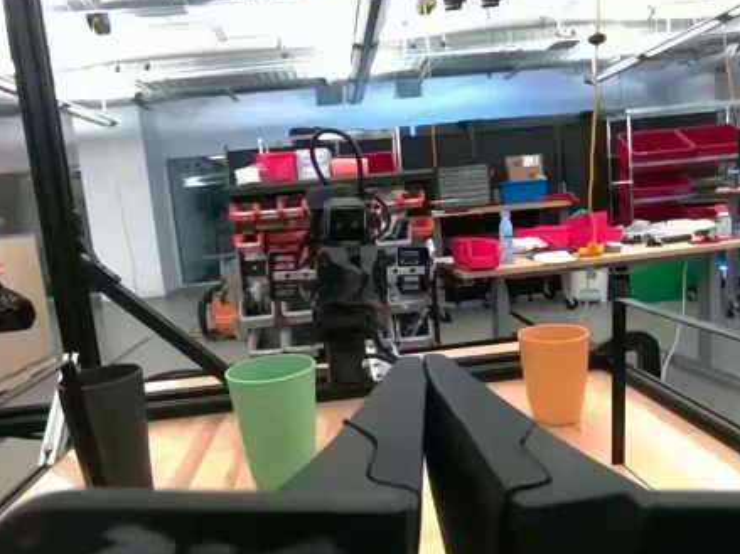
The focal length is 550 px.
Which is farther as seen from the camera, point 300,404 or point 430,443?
point 300,404

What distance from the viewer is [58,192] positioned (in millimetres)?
696

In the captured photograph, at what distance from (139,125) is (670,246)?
15.408 feet

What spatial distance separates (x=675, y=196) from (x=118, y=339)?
4.905m

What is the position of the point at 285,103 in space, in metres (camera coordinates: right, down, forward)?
(-0.810, -1.665, 5.239)

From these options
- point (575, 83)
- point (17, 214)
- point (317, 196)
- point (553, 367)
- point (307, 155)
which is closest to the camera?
point (553, 367)

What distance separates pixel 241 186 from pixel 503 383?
5.925 ft

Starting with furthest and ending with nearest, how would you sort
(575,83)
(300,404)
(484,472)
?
(575,83)
(300,404)
(484,472)

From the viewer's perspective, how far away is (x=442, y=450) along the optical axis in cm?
8.3

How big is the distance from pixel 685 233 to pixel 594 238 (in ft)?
1.809

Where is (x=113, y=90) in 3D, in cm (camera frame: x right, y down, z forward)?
(-237.5, -173.3, 502.3)

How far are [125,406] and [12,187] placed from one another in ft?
16.468

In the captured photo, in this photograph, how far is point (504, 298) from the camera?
2.758m

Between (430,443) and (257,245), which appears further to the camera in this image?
(257,245)

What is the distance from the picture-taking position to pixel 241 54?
15.977 ft

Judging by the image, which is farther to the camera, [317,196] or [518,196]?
[518,196]

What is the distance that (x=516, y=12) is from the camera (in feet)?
15.155

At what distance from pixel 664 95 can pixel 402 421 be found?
5993mm

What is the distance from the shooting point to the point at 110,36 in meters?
4.527

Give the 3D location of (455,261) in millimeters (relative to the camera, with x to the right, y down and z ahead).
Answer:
(390, -69, 2488)

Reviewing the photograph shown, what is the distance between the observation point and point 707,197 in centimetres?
422.7

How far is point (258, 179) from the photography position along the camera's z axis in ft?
7.779

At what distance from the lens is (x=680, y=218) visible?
4602 mm
